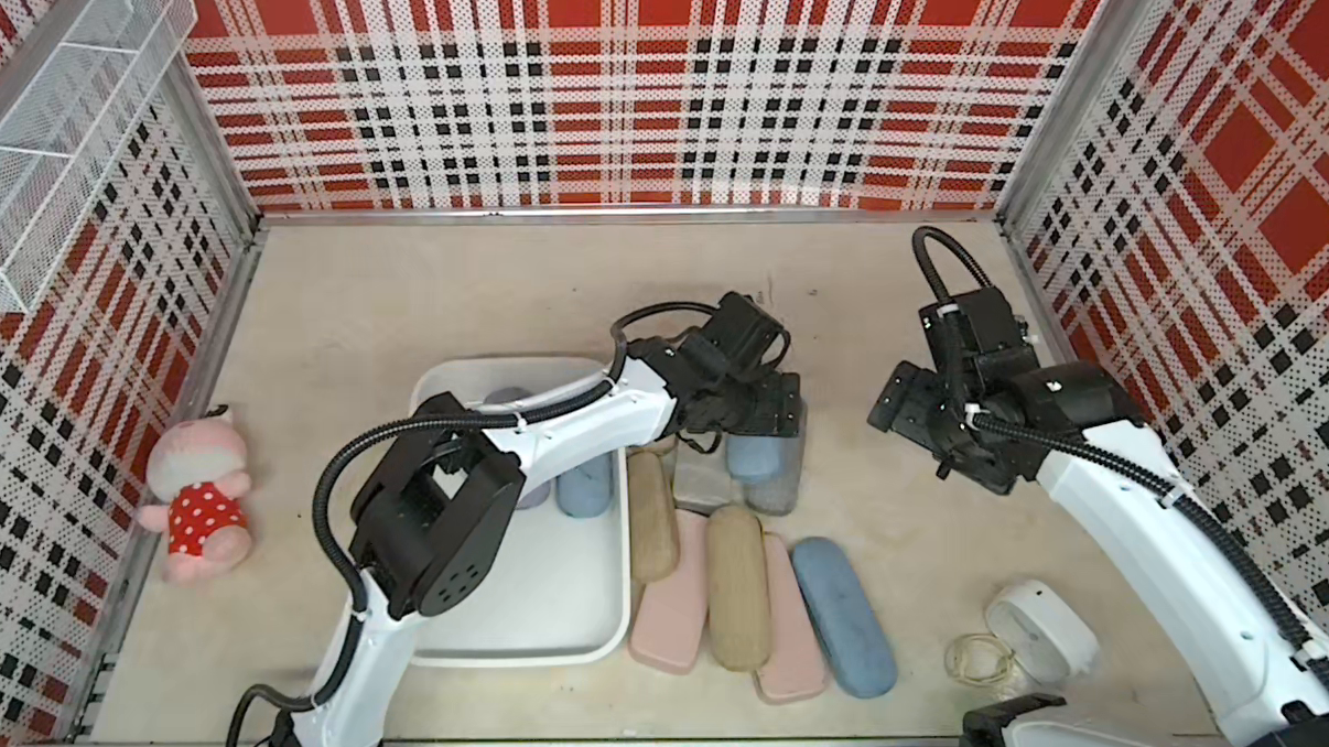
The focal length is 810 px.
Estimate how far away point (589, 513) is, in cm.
91.3
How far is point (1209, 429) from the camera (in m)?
0.884
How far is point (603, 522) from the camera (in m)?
0.919
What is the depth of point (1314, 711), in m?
0.397
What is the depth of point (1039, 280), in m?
1.203
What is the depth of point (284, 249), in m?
1.217
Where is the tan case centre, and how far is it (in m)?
(737, 552), 0.830 m
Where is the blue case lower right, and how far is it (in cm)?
(860, 661), 81.3 cm
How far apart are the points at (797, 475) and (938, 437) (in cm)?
27.3
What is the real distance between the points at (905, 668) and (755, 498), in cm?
22.1
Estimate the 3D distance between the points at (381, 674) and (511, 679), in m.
0.255
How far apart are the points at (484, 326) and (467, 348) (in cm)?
4.7
